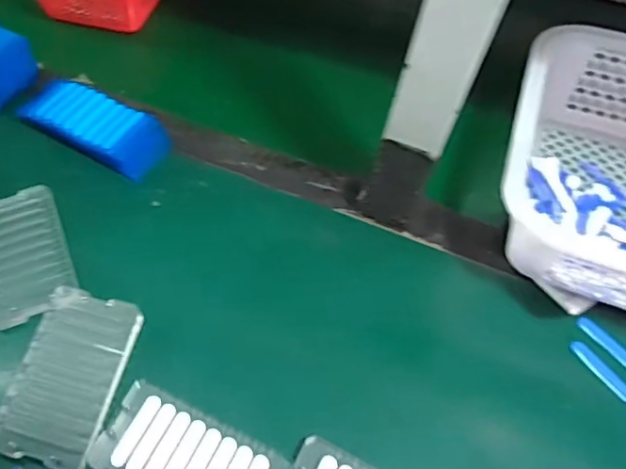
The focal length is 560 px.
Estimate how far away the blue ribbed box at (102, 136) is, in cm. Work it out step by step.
Opposite edges: (37, 94), (161, 160)
Real size ≈ 13.1 cm
Size in pixels = √((161 - 37)² + (160 - 94)²) = 140 px
Depth = focal length × real size / size in pixels = 560 × 13.1 / 140 = 52.4 cm
